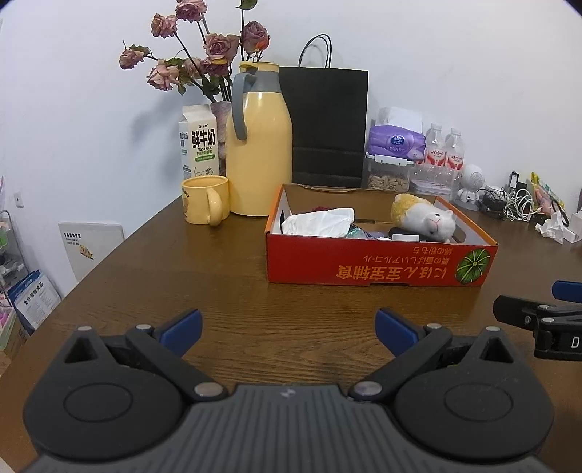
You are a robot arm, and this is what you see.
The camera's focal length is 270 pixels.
> Sweeping sideways from the photo's centre, which direction gets you to the edge without ever passing the milk carton at pixel x=198, y=145, right or left?
right
> Along the camera's left-right direction, which way would the tissue pack have to move to get farther from the yellow mug: left or right?
right
> Would a camera move just long enough to touch the plush sheep be too short to touch the tissue pack?
yes
> To crop this photo so the tissue pack is cut out but the yellow thermos stays in, which side should be trimmed: left or right?
right
> On which side should I place a label so it sits over the milk carton at pixel x=198, y=145, left or right?
left
> Scanning the image like a line of English text, which would you come to first, the yellow mug or the plush sheep?
the yellow mug
